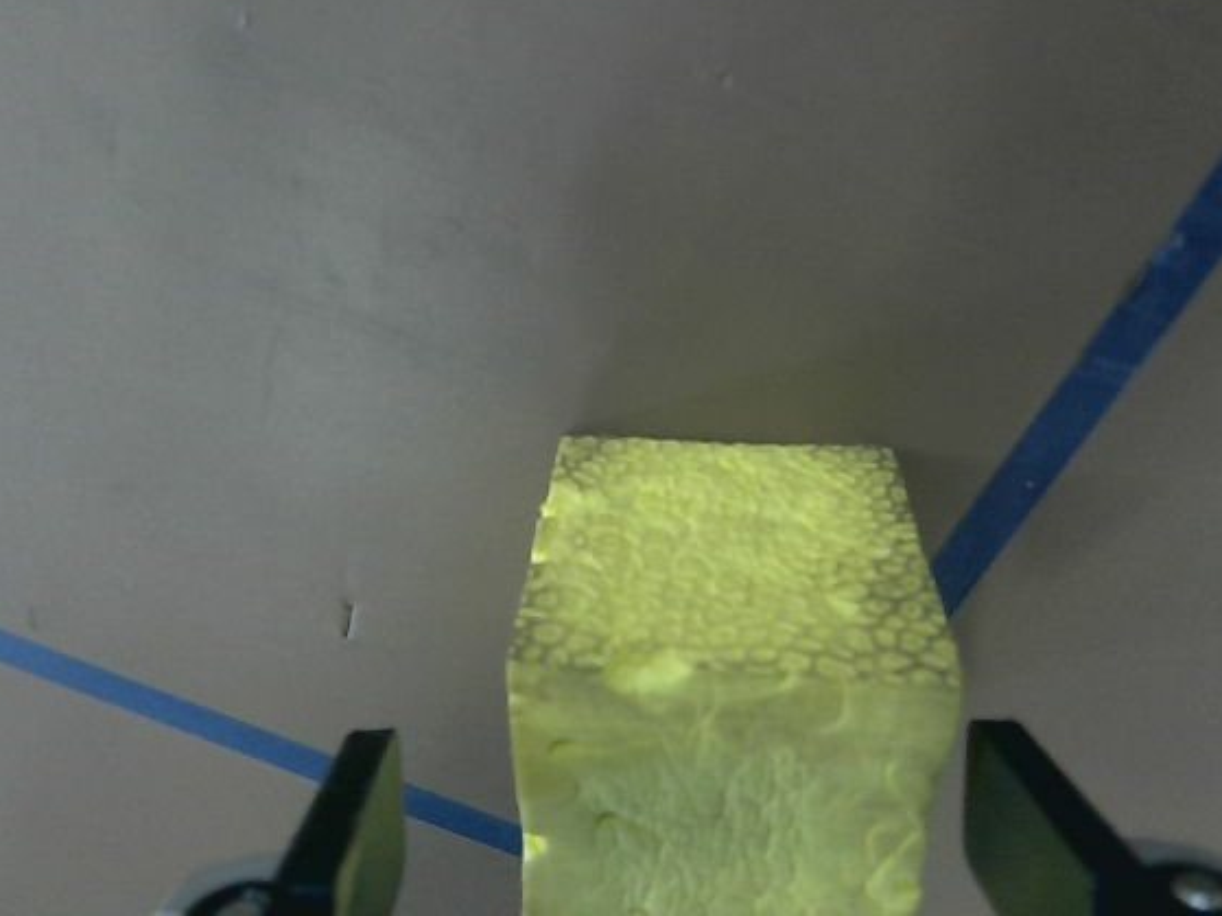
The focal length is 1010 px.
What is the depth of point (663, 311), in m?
0.17
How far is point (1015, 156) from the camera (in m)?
0.16
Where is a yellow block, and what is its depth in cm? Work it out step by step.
Position in the image: (735, 685)
Edge pixels: (508, 676), (958, 676)
Apparent span = 958 - 508 = 450 px
Physical span ~ 5.8 cm
Depth = focal length * physical span / apparent span = 1010 * 5.8 / 450 = 13.0 cm
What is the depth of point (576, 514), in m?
0.16
